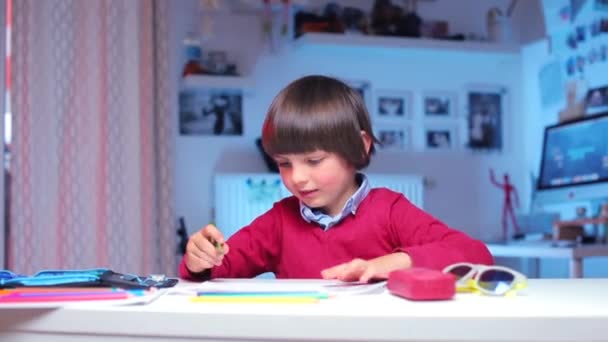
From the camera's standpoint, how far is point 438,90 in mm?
3787

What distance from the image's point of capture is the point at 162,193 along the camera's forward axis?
260 centimetres

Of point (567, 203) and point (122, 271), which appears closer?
point (122, 271)

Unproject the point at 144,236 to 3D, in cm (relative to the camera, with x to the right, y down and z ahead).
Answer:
(-52, 21, 252)

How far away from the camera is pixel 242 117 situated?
344cm

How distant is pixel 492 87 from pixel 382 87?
23.6 inches

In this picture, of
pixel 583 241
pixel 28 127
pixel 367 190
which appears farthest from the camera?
pixel 583 241

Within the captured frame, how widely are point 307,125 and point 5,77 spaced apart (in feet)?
5.09

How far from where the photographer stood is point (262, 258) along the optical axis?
134cm

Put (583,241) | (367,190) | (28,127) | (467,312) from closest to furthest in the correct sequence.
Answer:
(467,312) → (367,190) → (28,127) → (583,241)

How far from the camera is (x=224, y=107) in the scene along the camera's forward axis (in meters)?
3.41

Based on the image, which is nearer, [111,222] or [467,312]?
[467,312]

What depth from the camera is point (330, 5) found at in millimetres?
3590

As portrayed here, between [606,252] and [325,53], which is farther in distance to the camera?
[325,53]

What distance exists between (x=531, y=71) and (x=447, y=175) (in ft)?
2.24

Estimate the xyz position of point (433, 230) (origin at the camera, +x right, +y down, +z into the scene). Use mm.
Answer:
(197, 90, 1184)

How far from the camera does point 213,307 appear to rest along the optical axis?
0.68 meters

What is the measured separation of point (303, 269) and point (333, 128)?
0.24 meters

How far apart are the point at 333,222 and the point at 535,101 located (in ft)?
9.23

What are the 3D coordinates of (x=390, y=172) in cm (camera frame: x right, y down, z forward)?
(41, 1, 368)

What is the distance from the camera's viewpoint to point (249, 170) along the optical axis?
3.46 metres

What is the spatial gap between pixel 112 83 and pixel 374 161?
1529 mm

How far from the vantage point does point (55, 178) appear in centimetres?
241
